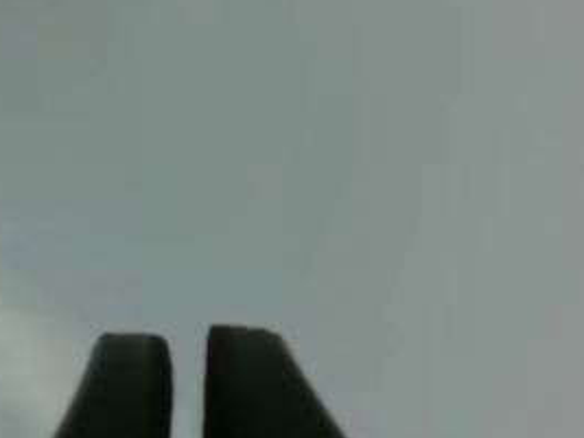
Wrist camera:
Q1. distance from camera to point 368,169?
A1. Approximately 386 millimeters.

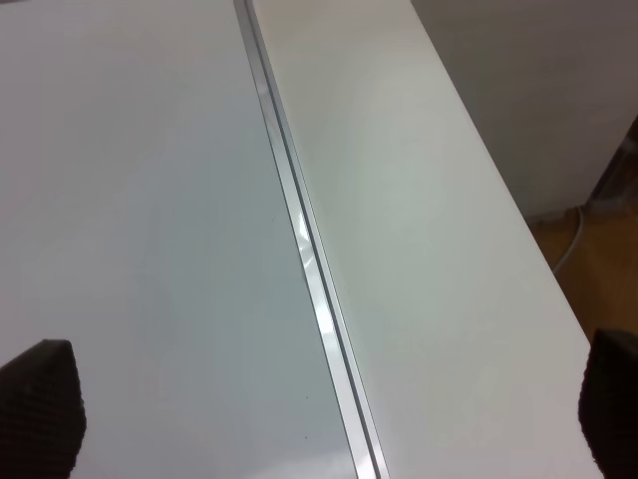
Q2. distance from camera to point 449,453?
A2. Approximately 345 millimeters.

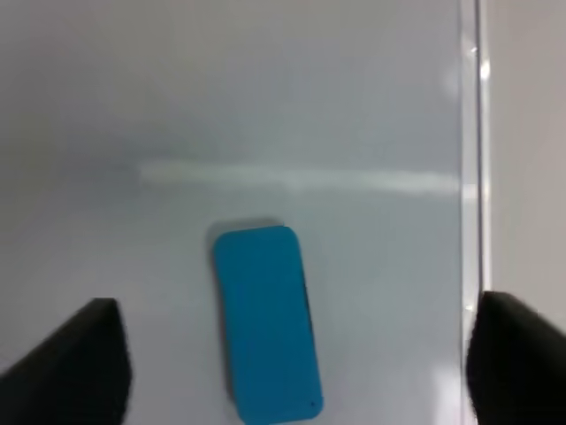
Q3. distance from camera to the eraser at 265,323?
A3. Approximately 311 millimeters.

